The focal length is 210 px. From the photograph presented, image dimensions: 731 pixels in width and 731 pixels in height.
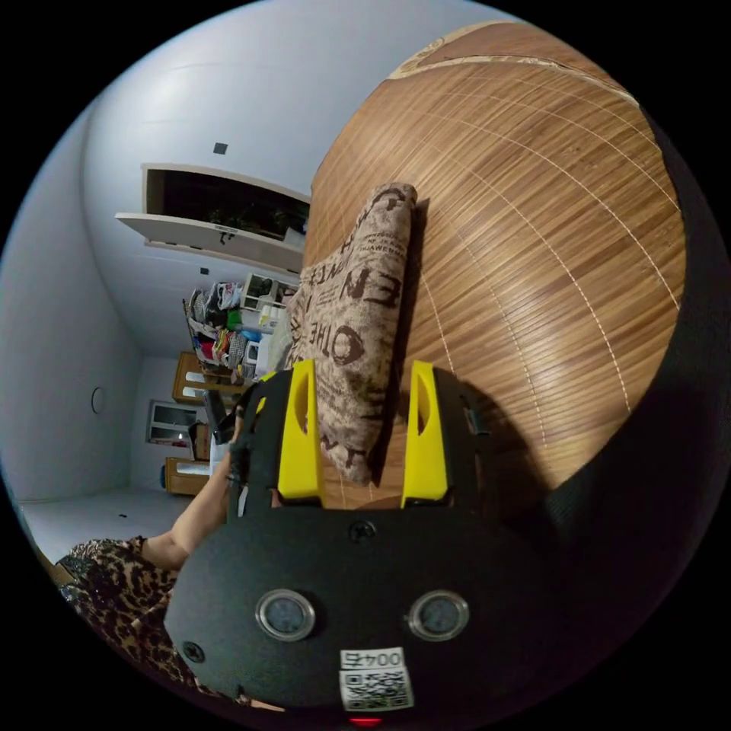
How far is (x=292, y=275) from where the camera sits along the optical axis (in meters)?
2.518

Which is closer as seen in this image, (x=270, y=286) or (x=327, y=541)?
(x=327, y=541)

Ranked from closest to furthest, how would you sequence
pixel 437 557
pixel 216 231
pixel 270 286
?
pixel 437 557, pixel 216 231, pixel 270 286

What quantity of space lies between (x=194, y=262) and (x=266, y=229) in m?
1.252

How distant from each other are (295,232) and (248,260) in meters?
1.040

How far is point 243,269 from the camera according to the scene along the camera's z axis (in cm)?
225.4

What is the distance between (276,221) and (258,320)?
1.643 metres

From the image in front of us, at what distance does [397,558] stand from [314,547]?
20mm

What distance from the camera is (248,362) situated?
8.050 ft

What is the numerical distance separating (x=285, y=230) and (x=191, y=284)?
1.637m

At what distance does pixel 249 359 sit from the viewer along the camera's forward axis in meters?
2.458

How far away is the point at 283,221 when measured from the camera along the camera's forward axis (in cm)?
265.6

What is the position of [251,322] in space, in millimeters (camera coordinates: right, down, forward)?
(-1493, -632, 2461)

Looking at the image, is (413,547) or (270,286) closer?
(413,547)

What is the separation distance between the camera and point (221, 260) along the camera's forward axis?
2.061m

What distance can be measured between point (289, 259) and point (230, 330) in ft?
4.060

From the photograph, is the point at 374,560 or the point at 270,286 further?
the point at 270,286

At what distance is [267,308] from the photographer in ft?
7.915

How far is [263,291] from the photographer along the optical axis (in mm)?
2424

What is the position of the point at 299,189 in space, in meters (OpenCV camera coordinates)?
(-0.641, -1.706, 1.503)

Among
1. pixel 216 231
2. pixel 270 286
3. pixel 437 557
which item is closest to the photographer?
pixel 437 557

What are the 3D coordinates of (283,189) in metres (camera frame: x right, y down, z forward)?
(-0.790, -1.706, 1.468)

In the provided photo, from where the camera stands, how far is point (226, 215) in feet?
7.061
